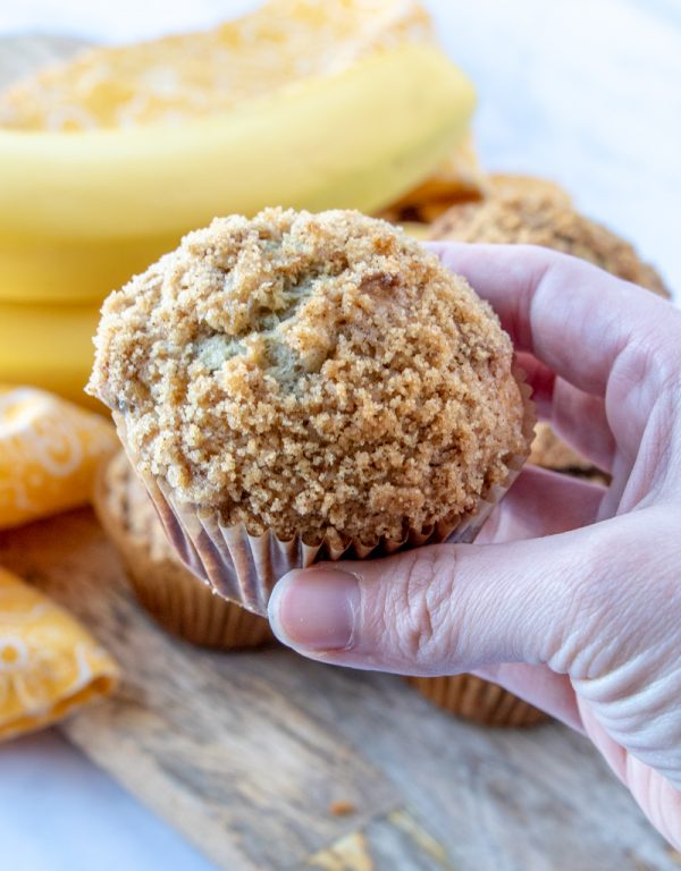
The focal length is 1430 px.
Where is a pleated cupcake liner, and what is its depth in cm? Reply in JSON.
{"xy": [274, 554], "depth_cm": 24.6}
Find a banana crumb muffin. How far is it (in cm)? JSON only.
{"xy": [313, 379], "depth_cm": 23.3}
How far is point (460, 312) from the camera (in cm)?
24.9
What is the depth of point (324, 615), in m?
0.24
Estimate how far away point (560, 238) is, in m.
0.37
